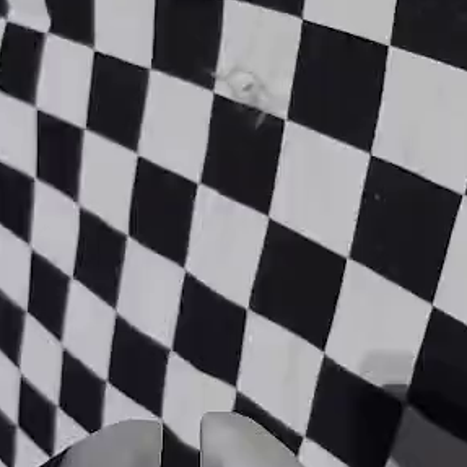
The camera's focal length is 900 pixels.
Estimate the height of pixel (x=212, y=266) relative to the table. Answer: It's 0.000 m up.
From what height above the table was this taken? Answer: The camera is at 0.126 m.
